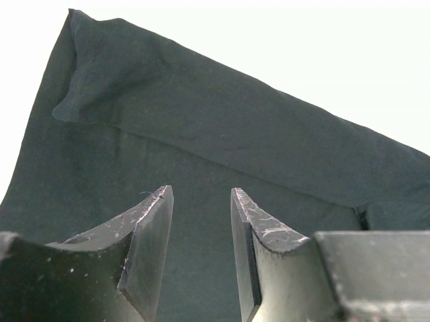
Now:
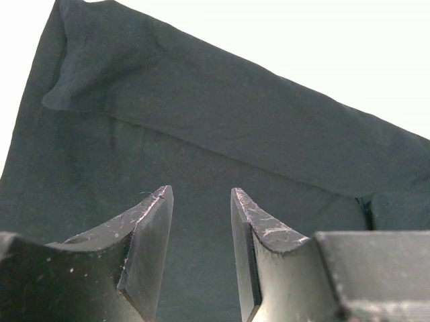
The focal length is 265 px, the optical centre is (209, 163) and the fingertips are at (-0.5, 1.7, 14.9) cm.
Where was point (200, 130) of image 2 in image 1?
[202, 141]
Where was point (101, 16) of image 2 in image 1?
[110, 33]
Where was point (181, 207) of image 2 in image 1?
[182, 216]
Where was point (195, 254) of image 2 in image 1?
[196, 262]
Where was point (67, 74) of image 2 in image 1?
[76, 87]
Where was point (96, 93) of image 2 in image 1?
[103, 106]
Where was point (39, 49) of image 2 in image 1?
[49, 64]
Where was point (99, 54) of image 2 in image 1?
[107, 68]
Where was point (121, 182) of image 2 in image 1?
[125, 191]
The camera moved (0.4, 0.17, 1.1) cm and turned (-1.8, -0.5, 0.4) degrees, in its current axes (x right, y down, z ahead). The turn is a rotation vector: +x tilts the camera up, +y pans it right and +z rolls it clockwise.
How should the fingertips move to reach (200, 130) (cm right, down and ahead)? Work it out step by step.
In image 1: (202, 141)
Lens distortion: small
Without the rotation = (202, 141) rotated by (1.8, 0.5, -0.4) degrees = (204, 133)
Parallax in x = 204 − 200 = 4 px, too small to triangulate
Depth ≈ 30.3 cm
Right of the camera = (x − centre x) × depth ÷ focal length = (200 − 209) × 30.3 ÷ 265 = -1.0 cm
Down from the camera = (y − centre y) × depth ÷ focal length = (130 − 163) × 30.3 ÷ 265 = -3.8 cm
Offset = (right, down, depth) − fingertips = (-1.0, -3.8, 30.3) − (-0.5, 1.7, 14.9) = (-0.5, -5.5, 15.4) cm
Between the fingers? no
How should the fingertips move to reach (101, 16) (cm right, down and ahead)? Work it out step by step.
In image 1: (110, 33)
Lens distortion: small
Without the rotation = (110, 33) rotated by (1.8, 0.5, -0.4) degrees = (110, 24)
Parallax in x = 110 − 101 = 9 px, too small to triangulate
Depth ≈ 23.7 cm
Right of the camera ≈ -9.8 cm
Down from the camera ≈ -13.4 cm
Offset = (right, down, depth) − fingertips = (-9.8, -13.4, 23.7) − (-0.5, 1.7, 14.9) = (-9.3, -15.1, 8.8) cm
Between the fingers? no
